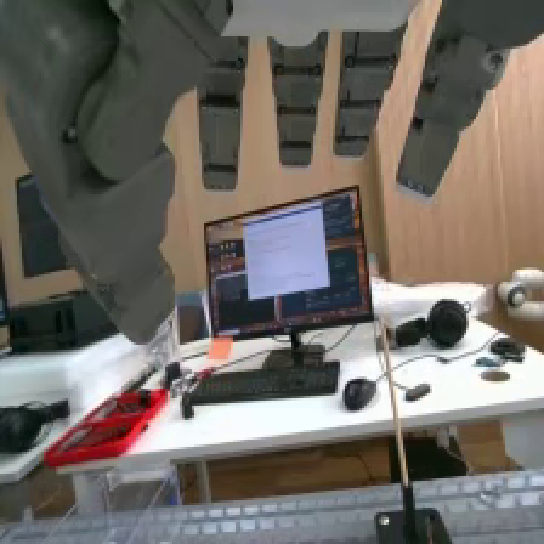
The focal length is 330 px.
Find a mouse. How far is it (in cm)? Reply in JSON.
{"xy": [358, 394], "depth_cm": 75.0}
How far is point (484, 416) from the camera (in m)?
0.669
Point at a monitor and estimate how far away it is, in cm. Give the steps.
Pixel: (292, 268)
Endpoints: (209, 281), (366, 263)
Apparent size = sqrt((366 - 209)^2 + (281 - 263)^2) = 158 px
True size ≈ 52.9 cm
Distance from the camera = focal length * true size / apparent size = 330 * 52.9 / 158 = 110.5 cm
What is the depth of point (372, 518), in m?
0.379
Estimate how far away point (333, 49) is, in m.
2.710
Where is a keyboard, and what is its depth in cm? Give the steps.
Pixel: (297, 382)
Endpoints: (192, 391), (337, 378)
Apparent size = sqrt((337 - 192)^2 + (391 - 378)^2) = 146 px
True size ≈ 43.0 cm
Distance from the camera = focal length * true size / apparent size = 330 * 43.0 / 146 = 97.2 cm
